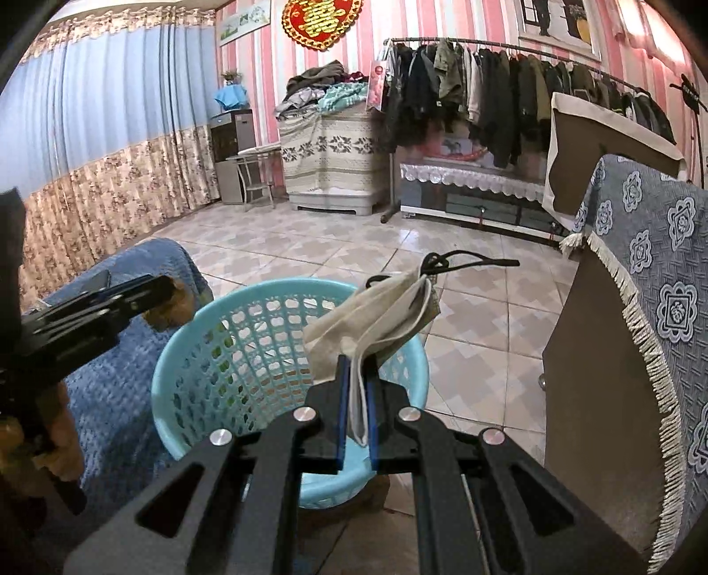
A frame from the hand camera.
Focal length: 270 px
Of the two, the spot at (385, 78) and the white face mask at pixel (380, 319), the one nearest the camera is the white face mask at pixel (380, 319).
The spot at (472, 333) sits 94 cm from the camera.
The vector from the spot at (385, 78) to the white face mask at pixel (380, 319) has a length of 183 cm.
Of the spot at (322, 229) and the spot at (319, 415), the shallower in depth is the spot at (319, 415).
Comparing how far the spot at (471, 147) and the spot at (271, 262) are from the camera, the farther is the spot at (471, 147).
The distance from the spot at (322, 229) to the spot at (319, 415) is 181 cm.
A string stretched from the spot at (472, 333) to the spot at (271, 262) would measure 108 cm.
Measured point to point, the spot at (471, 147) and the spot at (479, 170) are 31 cm apart.
